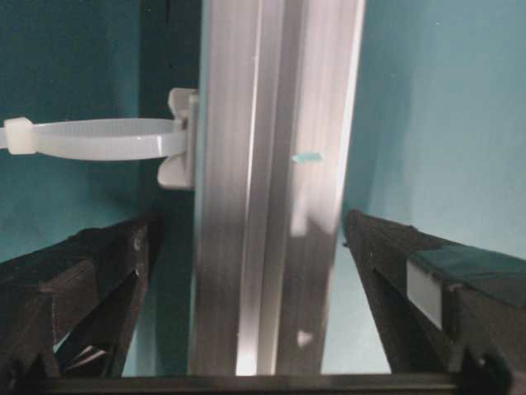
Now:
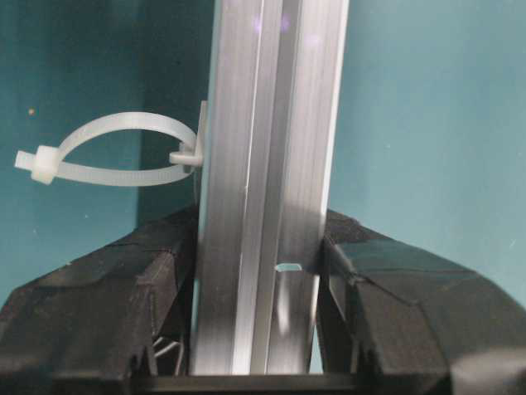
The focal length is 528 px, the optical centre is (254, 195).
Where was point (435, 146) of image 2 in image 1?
[472, 87]
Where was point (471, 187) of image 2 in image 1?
[514, 134]
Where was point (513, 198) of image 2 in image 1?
out of view
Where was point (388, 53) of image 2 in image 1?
out of view
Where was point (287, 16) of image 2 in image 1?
out of view
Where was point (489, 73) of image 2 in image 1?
out of view
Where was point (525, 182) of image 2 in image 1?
out of view
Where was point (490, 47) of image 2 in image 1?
out of view
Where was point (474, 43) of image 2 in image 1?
out of view
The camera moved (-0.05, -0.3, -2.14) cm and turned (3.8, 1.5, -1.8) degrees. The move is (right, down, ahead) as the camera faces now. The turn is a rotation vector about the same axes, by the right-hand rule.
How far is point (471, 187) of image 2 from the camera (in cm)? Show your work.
Match in image 1: (514, 134)
Lens distortion: small
Corrected for the turn = (514, 134) rotated by (-3.8, -1.5, 1.8) degrees = (497, 178)
Parallax in x = 497 - 471 = 26 px
Pixels from centre = 497 - 254 = 243 px
Depth = (focal length × move right - pixels from centre × move ahead) / parallax = (528 × (-0.05) - 243 × (-2.14)) / 26 = (-26.4 - (-520.02)) / 26 = 493.62 / 26 = 19.0 cm
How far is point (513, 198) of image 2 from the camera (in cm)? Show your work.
Match in image 1: out of view, so can't triangulate
Estimated depth ≈ 18.7 cm
